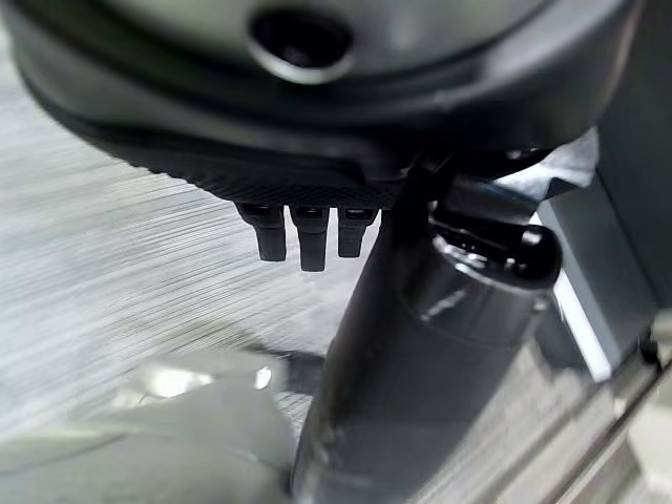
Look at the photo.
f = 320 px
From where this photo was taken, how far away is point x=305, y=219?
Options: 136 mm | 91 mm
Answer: 136 mm
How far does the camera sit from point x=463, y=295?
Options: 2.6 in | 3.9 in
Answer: 2.6 in
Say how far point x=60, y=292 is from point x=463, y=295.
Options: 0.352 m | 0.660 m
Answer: 0.660 m
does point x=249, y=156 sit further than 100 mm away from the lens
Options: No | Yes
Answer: No
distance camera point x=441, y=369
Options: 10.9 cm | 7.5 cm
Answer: 7.5 cm
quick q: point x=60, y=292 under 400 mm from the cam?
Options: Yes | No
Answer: No
